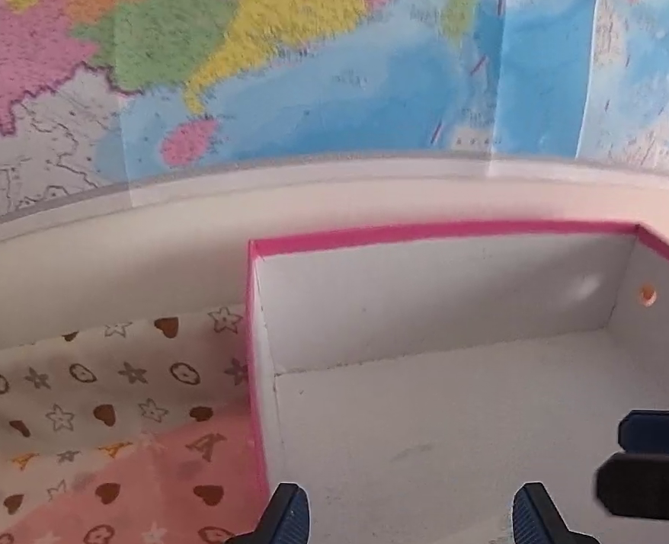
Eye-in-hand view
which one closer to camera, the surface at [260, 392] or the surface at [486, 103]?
the surface at [260, 392]
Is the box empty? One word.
Yes
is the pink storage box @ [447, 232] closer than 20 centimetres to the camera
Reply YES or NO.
NO
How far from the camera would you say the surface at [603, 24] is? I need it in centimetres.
Approximately 27.4 centimetres.
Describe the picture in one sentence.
An empty white box with pink edges sits on a patterned cloth in front of a wall with a colourful map, with dark gripper fingers at the bottom of the view.
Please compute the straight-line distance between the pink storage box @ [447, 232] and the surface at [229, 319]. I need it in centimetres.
My estimate is 15.4 centimetres.
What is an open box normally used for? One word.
Storage
